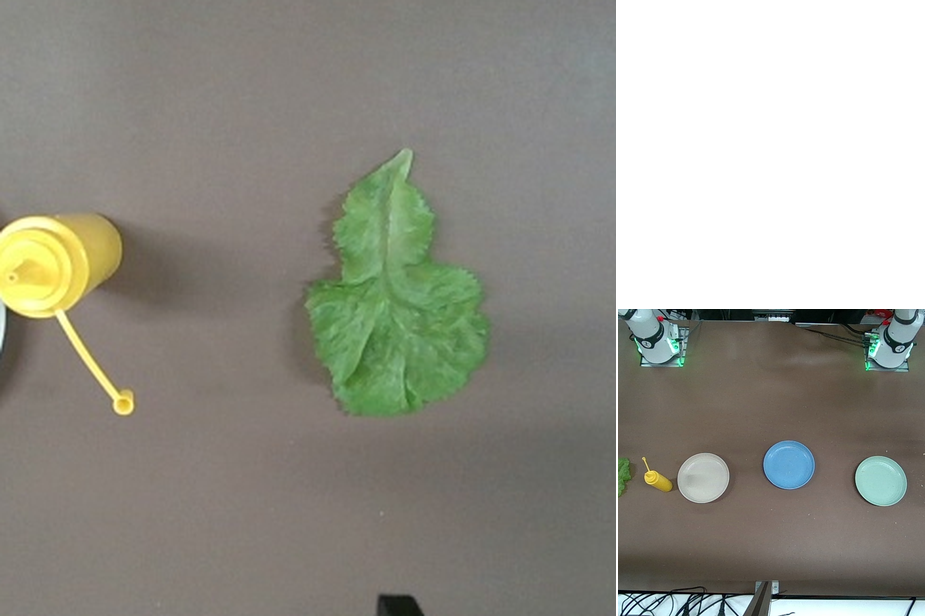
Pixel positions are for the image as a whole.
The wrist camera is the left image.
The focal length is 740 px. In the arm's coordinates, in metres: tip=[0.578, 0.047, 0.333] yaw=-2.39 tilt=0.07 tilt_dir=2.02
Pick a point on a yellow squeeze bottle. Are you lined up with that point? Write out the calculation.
Yellow squeeze bottle: pixel (53, 260)
Going straight down, the gripper lands at: (204, 344)
Offset right in the image ≈ -0.063 m
Offset up in the image ≈ 0.066 m
Image right, in the arm's axes = (cos(yaw), sin(yaw)) = (cos(-2.39), sin(-2.39)) = (-0.731, -0.683)
Image up, in the arm's axes = (-sin(yaw), cos(yaw)) = (0.683, -0.731)
Move = offset right × image right + offset up × image up = -0.063 × (-0.731, -0.683) + 0.066 × (0.683, -0.731) = (0.091, -0.005) m
Goal = tip + move = (0.578, 0.047) + (0.091, -0.005) = (0.669, 0.042) m
Length of the move = √(0.091² + (-0.005)²) = 0.091 m
Lined up (within 0.02 m)? 0.091 ≥ 0.02, so no
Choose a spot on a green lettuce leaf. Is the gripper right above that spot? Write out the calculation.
Green lettuce leaf: pixel (398, 294)
Going straight down, the gripper lands at: (204, 344)
Offset right in the image ≈ 0.124 m
Offset up in the image ≈ 0.035 m
Image right, in the arm's axes = (cos(yaw), sin(yaw)) = (cos(-2.39), sin(-2.39)) = (-0.731, -0.683)
Image up, in the arm's axes = (-sin(yaw), cos(yaw)) = (0.683, -0.731)
Move = offset right × image right + offset up × image up = 0.124 × (-0.731, -0.683) + 0.035 × (0.683, -0.731) = (-0.067, -0.110) m
Goal = tip + move = (0.578, 0.047) + (-0.067, -0.110) = (0.511, -0.063) m
Length of the move = √((-0.067)² + (-0.110)²) = 0.129 m
Lined up (within 0.02 m)? 0.129 ≥ 0.02, so no
